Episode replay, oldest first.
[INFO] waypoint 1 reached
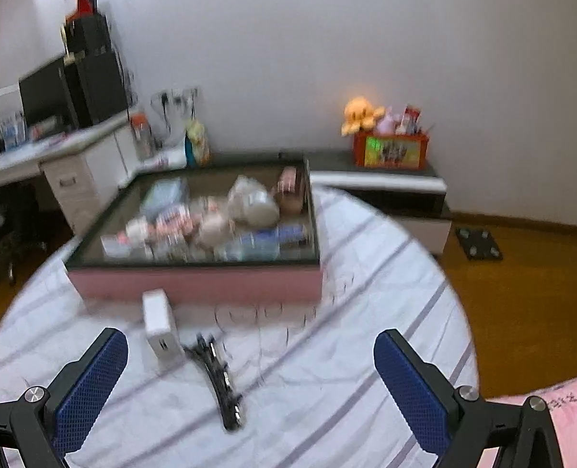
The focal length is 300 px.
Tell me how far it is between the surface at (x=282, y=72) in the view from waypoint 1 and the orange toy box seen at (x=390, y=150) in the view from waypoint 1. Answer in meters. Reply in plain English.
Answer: My estimate is 0.605 metres.
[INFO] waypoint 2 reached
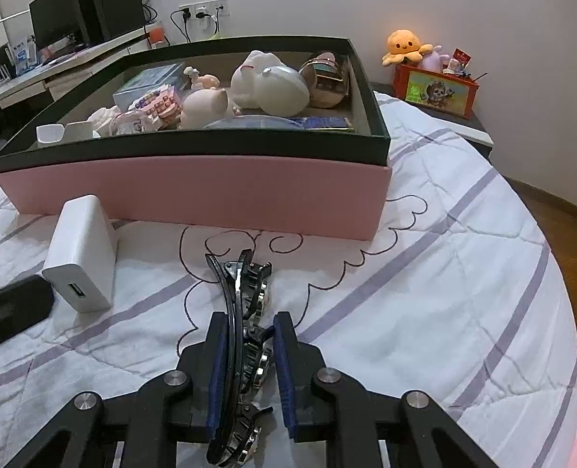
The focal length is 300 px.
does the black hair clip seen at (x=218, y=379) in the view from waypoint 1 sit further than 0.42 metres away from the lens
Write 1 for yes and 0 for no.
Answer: 0
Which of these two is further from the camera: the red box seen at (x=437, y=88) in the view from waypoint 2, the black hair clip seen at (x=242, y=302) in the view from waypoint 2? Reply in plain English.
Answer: That's the red box.
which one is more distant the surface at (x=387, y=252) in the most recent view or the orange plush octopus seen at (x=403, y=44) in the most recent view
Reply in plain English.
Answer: The orange plush octopus seen at (x=403, y=44) in the most recent view is further.
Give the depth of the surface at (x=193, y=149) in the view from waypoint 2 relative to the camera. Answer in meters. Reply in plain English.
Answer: Looks like 0.124 metres.
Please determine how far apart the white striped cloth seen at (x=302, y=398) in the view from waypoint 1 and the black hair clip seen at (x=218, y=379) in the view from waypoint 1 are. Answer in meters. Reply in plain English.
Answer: They're about 0.069 metres apart.
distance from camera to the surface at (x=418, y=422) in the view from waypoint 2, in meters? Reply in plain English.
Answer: Somewhere near 0.056 metres.
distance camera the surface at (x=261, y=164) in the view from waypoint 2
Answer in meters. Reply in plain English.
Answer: Around 0.126 metres.
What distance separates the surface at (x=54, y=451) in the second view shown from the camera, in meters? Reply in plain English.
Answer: Roughly 0.037 metres from the viewpoint.
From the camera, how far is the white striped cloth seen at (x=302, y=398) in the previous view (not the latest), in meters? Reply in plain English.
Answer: Its depth is about 0.200 metres.
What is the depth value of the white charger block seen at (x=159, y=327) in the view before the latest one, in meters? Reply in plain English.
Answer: Roughly 0.219 metres from the viewpoint.
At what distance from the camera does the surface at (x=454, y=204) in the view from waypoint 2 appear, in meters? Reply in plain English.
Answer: I'd estimate 0.168 metres.
